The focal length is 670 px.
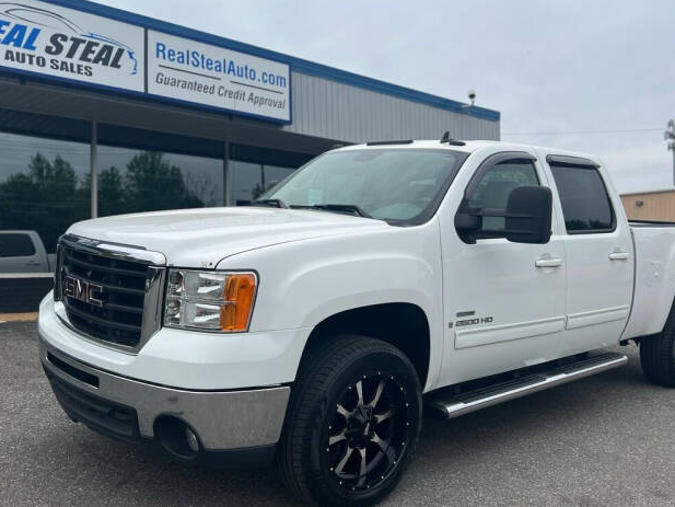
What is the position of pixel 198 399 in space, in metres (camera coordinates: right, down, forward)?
(-0.57, 0.59, 2.76)

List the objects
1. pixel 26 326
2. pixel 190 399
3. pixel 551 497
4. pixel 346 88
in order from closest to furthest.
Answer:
pixel 190 399, pixel 551 497, pixel 26 326, pixel 346 88

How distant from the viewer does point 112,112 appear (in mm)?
10513

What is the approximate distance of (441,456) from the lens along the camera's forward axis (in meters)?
4.07

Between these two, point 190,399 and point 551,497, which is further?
point 551,497

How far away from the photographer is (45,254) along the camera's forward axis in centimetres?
1058

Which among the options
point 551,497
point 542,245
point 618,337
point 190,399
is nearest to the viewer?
point 190,399

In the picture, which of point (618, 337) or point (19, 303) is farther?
point (19, 303)

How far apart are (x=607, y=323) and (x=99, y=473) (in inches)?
140

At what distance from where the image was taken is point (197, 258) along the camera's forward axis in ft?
9.41

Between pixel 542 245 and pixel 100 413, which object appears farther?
pixel 542 245

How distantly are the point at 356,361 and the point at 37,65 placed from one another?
24.5 feet

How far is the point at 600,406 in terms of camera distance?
17.2 feet

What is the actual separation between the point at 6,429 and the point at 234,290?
8.45ft

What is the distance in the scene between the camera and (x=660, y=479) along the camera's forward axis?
3759 mm

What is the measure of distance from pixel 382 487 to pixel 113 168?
945 centimetres

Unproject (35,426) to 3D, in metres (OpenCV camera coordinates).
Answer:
(-2.00, 1.15, 4.50)

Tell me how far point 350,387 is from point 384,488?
610 mm

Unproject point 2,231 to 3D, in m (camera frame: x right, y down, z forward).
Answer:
(-5.09, -0.34, 10.27)

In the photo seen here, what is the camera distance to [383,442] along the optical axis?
3.35 m

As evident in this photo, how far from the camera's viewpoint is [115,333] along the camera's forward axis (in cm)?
312

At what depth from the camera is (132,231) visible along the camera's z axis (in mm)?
3235

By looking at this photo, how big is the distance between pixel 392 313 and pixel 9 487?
2179 millimetres
